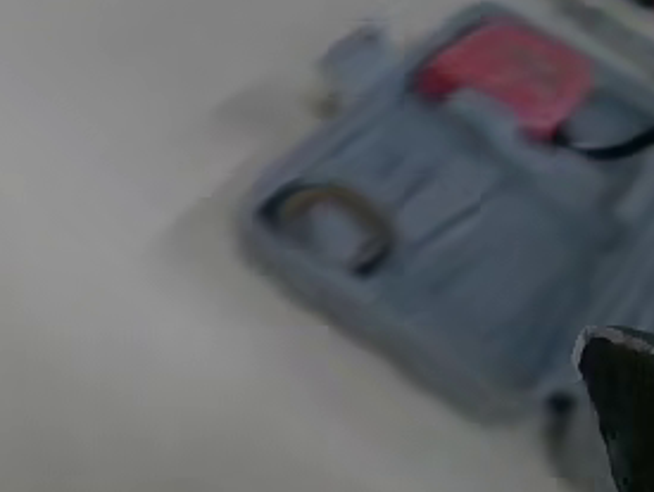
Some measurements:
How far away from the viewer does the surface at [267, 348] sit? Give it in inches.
~11.7 inches

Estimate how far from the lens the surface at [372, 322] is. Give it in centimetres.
~30.3 centimetres

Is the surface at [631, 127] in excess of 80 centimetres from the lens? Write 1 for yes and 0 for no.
0

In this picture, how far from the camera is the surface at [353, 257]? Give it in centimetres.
~32.4 centimetres

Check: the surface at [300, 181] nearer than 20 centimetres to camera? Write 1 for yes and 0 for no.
0

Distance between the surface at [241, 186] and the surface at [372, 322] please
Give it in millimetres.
~76 millimetres

